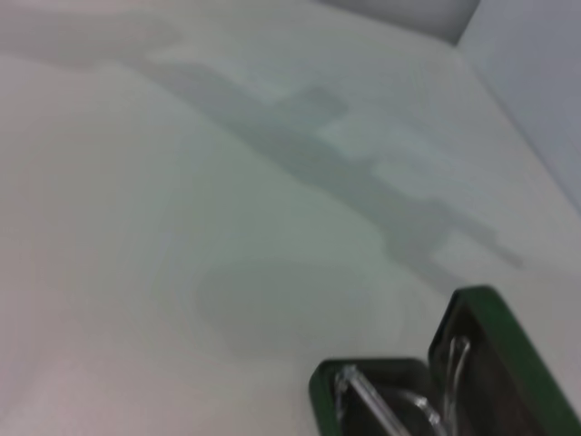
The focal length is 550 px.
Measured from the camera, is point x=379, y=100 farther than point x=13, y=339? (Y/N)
Y

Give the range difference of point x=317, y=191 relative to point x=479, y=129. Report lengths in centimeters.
about -16.9 centimetres

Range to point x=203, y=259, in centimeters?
about 31.5 centimetres

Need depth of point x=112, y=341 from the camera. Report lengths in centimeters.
about 25.9 centimetres

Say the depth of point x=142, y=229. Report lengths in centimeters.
about 31.6 centimetres

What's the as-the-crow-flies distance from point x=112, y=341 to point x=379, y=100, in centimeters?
about 36.8 centimetres

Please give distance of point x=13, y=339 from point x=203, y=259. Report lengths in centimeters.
about 10.5 centimetres

